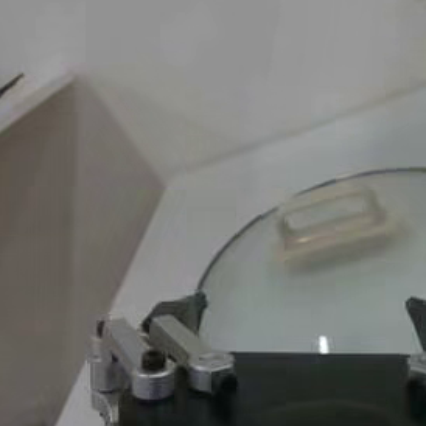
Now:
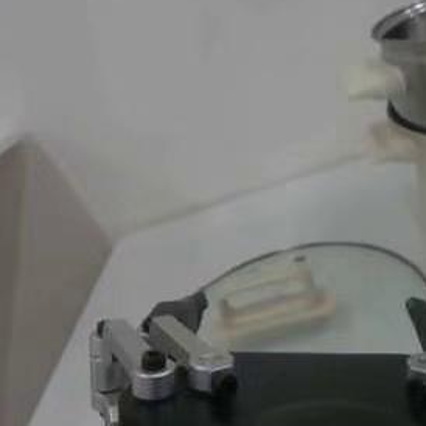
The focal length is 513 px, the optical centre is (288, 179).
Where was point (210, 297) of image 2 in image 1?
[266, 226]
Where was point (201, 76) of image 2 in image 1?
[249, 7]
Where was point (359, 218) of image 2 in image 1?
[419, 145]
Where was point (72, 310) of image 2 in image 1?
[130, 251]
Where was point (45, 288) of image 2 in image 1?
[104, 229]
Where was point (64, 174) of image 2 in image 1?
[117, 115]
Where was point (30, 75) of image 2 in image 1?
[79, 13]
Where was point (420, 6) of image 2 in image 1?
out of view
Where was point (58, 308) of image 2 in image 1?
[116, 249]
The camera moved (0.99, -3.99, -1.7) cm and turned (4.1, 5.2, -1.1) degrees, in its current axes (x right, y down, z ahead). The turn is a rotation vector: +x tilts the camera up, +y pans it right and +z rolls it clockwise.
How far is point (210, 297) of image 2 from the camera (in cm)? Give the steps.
Same point in image 1: (266, 226)
Lens distortion: small
Without the rotation = (266, 226) rotated by (-4.1, -5.2, 1.1) degrees = (217, 263)
Disparity in y = 263 - 297 = -34 px
Pixels from centre = 263 - 179 = 84 px
Depth = (focal length * move down - pixels from centre * move ahead) / disparity = (513 * (-3.99) - 84 * (-1.7)) / (-34) = (-2046.87 - (-142.8)) / (-34) = -1904.07 / (-34) = 56.0 cm
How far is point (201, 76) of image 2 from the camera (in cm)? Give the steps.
Same point in image 1: (249, 7)
Lens distortion: small
Without the rotation = (249, 7) rotated by (-4.1, -5.2, 1.1) degrees = (206, 44)
Disparity in y = 44 - 76 = -32 px
Pixels from centre = 44 - 179 = -135 px
Depth = (focal length * move down - pixels from centre * move ahead) / disparity = (513 * (-3.99) - (-135) * (-1.7)) / (-32) = (-2046.87 - 229.5) / (-32) = -2276.37 / (-32) = 71.1 cm
